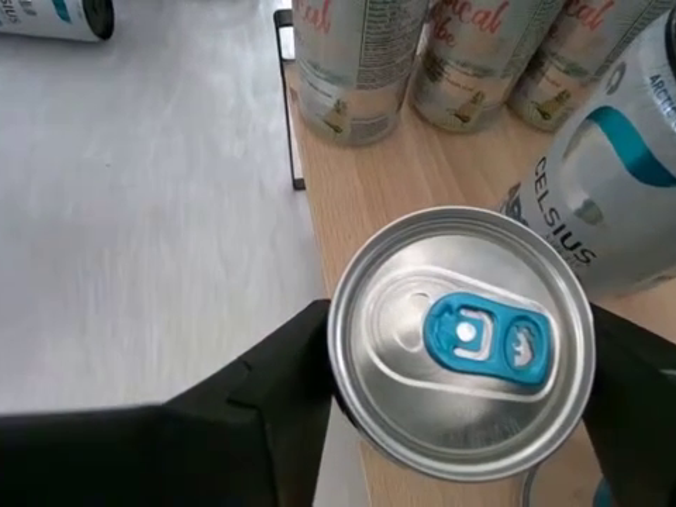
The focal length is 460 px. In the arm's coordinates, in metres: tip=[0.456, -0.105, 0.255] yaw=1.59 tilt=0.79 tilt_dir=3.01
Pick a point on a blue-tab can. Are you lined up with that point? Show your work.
Blue-tab can: at (459, 338)
Spot straight below the gripper: (450, 329)
Error right in the picture ≈ -0.003 m
Error up in the picture ≈ -0.007 m
Picture right, in the arm's axes = (cos(yaw), sin(yaw)) = (cos(1.59), sin(1.59)) = (-0.019, 1.000)
Picture up, in the arm's axes = (-sin(yaw), cos(yaw)) = (-1.000, -0.019)
Move = error right × picture right + error up × picture up = -0.003 × (-0.019, 1.000) + (-0.007) × (-1.000, -0.019) = (0.007, -0.003) m
New position = tip + move = (0.456, -0.105) + (0.007, -0.003) = (0.463, -0.108) m
Length of the move = √(0.007² + (-0.003)²) = 0.008 m
Lined up (within 0.02 m)? 0.008 < 0.02, so yes
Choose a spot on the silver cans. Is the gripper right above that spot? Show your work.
Silver cans: at (445, 64)
Spot straight below the gripper: (450, 329)
Error right in the picture ≈ 0.017 m
Error up in the picture ≈ 0.148 m
Picture right, in the arm's axes = (cos(yaw), sin(yaw)) = (cos(1.59), sin(1.59)) = (-0.019, 1.000)
Picture up, in the arm's axes = (-sin(yaw), cos(yaw)) = (-1.000, -0.019)
Move = error right × picture right + error up × picture up = 0.017 × (-0.019, 1.000) + 0.148 × (-1.000, -0.019) = (-0.148, 0.014) m
New position = tip + move = (0.456, -0.105) + (-0.148, 0.014) = (0.308, -0.091) m
Length of the move = √((-0.148)² + 0.014²) = 0.149 m
Lined up (within 0.02 m)? 0.149 ≥ 0.02, so no
